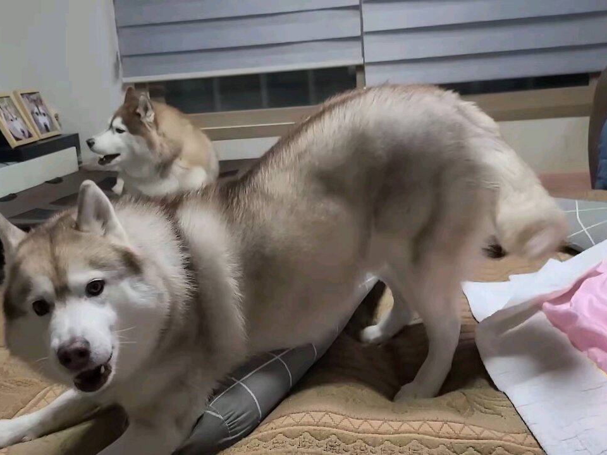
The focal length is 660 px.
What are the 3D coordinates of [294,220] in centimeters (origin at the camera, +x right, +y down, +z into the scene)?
(-2, -1, 144)

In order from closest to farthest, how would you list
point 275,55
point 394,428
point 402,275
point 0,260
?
point 394,428, point 402,275, point 0,260, point 275,55

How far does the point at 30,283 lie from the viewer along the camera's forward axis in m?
1.17

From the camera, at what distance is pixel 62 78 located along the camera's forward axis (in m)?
4.14

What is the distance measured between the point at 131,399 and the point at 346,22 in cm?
309

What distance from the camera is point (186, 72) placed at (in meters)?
4.07

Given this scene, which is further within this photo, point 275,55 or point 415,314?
point 275,55

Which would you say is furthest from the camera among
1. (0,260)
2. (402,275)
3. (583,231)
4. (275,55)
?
(275,55)

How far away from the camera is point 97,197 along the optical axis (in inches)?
49.3

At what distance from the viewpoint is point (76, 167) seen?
4.06 metres

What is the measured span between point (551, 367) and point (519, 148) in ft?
9.06

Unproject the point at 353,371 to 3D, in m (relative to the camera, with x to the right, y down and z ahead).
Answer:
(0.12, 0.35, 1.60)

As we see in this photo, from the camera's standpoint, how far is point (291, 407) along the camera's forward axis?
4.68ft

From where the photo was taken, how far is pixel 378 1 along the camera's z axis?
3.86 metres

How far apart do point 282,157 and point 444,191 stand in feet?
1.20

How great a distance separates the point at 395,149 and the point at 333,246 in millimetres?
250

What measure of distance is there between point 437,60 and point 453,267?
2701 mm

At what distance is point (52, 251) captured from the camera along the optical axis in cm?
120

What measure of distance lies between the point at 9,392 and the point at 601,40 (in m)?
3.55

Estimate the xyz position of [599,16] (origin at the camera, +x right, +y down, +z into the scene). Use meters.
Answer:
(1.66, -1.19, 3.77)

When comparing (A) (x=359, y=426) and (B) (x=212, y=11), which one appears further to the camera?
(B) (x=212, y=11)

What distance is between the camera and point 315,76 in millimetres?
4259

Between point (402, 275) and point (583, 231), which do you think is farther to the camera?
point (583, 231)
